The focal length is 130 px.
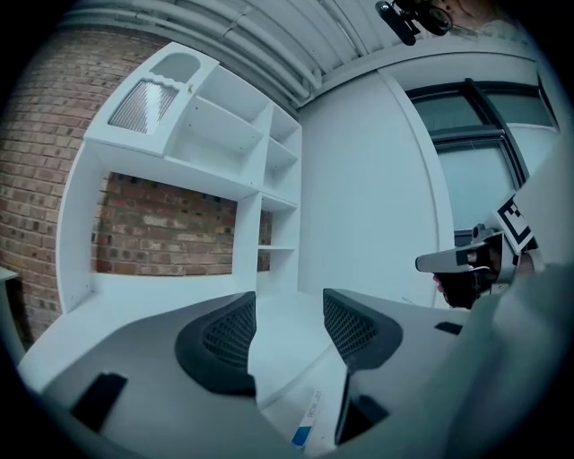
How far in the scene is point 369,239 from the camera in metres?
0.806

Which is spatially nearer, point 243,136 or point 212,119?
point 212,119

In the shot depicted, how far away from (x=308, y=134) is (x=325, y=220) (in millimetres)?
966

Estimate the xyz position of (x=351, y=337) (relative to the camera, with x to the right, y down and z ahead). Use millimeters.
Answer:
(34, 60, 57)

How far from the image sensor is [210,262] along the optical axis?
68.3 cm

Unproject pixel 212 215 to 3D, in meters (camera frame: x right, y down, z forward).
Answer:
(-0.428, -0.068, 0.706)

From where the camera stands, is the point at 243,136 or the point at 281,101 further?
the point at 281,101

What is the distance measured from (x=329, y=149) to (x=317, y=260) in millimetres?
981

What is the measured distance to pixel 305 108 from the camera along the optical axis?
1368mm

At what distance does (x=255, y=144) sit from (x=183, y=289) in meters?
0.817

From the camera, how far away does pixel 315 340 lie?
0.313 m

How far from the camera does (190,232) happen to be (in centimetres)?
61.6

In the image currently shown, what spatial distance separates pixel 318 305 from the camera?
1.832 feet

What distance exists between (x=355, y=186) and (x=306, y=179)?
48.0 cm

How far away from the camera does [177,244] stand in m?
0.562

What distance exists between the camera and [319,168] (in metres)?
1.140

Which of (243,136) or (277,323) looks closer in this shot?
(277,323)
